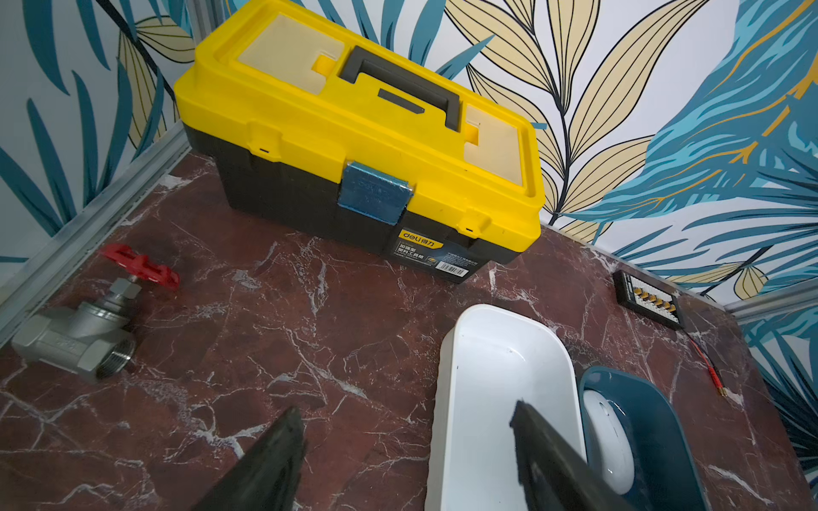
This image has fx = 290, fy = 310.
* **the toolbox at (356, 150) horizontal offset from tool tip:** Left by 0.045 m.
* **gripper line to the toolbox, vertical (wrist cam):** Up by 0.051 m.
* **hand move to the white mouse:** Right by 0.264 m, then down by 0.281 m, then forward by 0.158 m.
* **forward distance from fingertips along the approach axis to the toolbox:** 0.203 m.
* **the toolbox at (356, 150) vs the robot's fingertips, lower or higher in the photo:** Higher.
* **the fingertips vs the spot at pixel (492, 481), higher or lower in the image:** Higher.
